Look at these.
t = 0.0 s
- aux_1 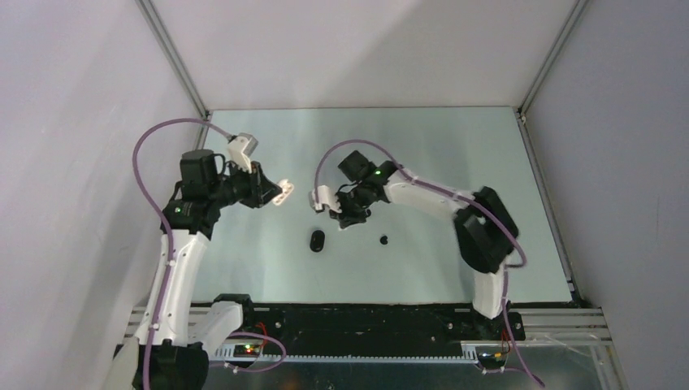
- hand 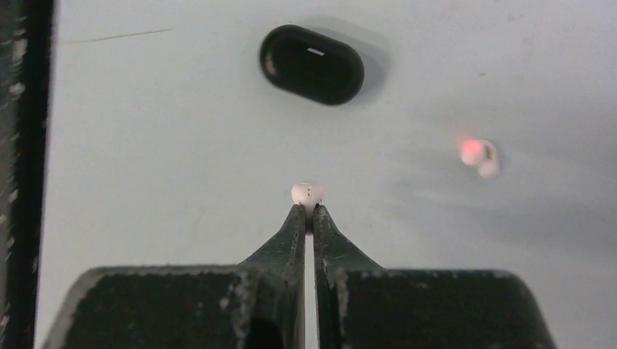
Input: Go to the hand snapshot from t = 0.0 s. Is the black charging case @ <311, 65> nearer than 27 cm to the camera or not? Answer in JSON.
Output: {"value": true}
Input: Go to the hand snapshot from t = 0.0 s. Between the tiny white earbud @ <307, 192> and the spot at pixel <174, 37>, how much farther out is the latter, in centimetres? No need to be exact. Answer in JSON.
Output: {"value_cm": 6}
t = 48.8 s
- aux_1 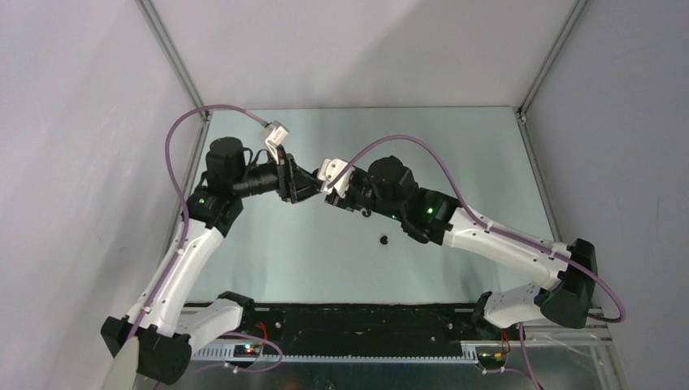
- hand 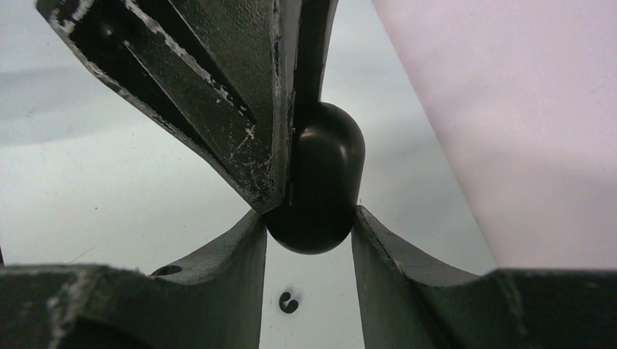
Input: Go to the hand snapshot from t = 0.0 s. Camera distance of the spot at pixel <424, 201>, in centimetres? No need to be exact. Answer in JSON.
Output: {"value_cm": 23}
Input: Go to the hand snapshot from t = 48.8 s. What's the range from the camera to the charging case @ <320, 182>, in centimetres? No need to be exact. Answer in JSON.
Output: {"value_cm": 12}
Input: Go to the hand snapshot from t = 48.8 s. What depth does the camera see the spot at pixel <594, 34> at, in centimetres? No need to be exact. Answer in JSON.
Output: {"value_cm": 45}
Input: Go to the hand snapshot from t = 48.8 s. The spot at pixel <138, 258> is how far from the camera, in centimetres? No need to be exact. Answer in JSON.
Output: {"value_cm": 36}
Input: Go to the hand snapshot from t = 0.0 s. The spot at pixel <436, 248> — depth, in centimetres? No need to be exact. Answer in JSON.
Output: {"value_cm": 24}
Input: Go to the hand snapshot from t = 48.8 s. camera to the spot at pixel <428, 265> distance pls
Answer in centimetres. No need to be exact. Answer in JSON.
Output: {"value_cm": 8}
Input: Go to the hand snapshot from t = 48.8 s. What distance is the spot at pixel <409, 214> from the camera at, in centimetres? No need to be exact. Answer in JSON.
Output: {"value_cm": 57}
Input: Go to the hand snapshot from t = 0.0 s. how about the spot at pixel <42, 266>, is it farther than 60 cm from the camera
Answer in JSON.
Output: {"value": false}
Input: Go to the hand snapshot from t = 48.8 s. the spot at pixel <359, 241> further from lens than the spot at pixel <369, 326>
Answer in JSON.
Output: {"value": true}
